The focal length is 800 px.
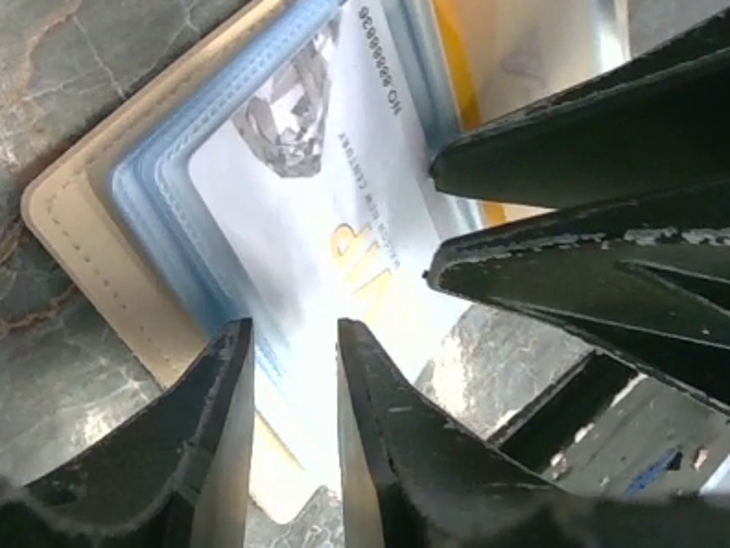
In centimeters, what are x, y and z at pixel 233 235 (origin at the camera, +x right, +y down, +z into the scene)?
(-2.4, -0.7, 14.4)

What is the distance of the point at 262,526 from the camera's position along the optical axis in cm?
18.7

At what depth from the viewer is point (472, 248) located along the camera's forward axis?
0.154 meters

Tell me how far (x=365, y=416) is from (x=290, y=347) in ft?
0.217

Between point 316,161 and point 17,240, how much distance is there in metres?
0.057

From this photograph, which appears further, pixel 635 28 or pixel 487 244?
pixel 635 28

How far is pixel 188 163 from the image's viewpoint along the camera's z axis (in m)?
0.132

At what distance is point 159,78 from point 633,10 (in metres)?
0.156

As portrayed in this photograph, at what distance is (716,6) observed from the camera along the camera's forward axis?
0.871 ft

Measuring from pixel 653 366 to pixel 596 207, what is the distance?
0.039 meters

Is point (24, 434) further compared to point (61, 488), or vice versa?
point (24, 434)

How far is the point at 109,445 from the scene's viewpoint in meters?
0.087

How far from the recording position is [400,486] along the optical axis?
7.6cm

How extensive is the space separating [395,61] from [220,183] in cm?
4.6

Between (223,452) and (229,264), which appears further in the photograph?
(229,264)

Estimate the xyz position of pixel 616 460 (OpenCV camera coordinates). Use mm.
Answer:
(98, 73, 325)

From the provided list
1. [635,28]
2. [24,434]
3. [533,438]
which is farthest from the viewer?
[533,438]

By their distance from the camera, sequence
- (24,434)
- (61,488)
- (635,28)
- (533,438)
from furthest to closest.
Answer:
(533,438), (635,28), (24,434), (61,488)

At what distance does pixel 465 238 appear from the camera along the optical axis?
0.514 feet

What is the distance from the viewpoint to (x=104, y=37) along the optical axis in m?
0.121

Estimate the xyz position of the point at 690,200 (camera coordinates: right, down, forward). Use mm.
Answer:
(54, -12, 136)

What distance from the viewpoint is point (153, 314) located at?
142mm

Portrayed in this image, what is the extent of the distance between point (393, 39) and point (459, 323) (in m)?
0.087
